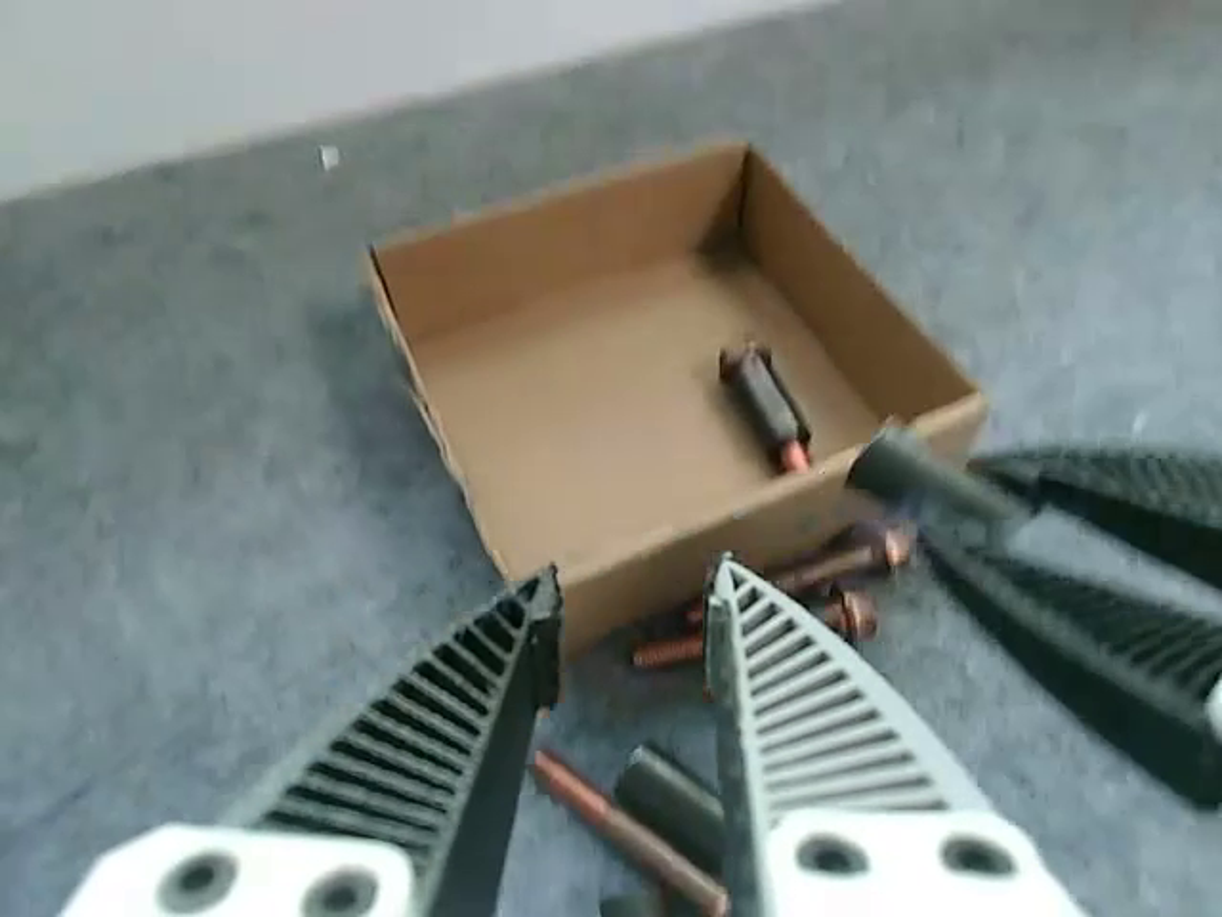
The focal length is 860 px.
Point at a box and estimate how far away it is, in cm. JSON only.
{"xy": [562, 319], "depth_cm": 35.1}
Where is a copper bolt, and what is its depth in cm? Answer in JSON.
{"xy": [562, 782], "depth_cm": 24.3}
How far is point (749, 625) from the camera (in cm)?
10.0
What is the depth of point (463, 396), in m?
0.330
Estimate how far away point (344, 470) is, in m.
0.314
